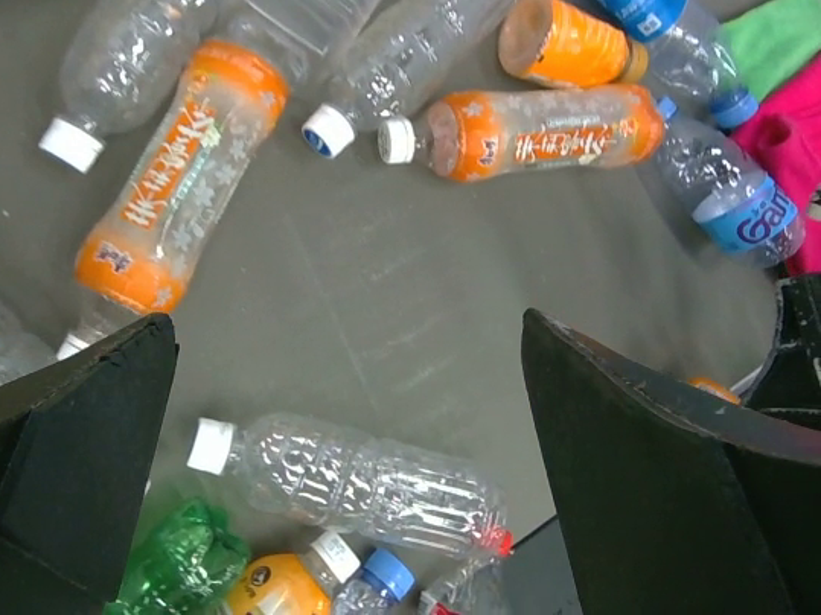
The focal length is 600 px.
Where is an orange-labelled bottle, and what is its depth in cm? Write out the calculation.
Pixel: (474, 136)
Edges: (519, 94), (523, 170)
Size in the image = √((523 − 519)² + (170 − 94)²) = 76 px
True size ≈ 5.4 cm
Depth = focal length × true size ÷ size in the image = 600 × 5.4 ÷ 76 = 42.6 cm
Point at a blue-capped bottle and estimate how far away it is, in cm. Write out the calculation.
Pixel: (731, 197)
Edges: (691, 212), (747, 156)
Size in the image = √((747 − 691)² + (212 − 156)²) = 79 px
True size ≈ 6.1 cm
Depth = focal length × true size ÷ size in the image = 600 × 6.1 ÷ 79 = 46.3 cm
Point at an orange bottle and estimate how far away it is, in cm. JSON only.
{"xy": [555, 44], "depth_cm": 43.2}
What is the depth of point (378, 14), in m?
0.439
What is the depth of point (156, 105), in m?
0.366
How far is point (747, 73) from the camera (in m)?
0.534
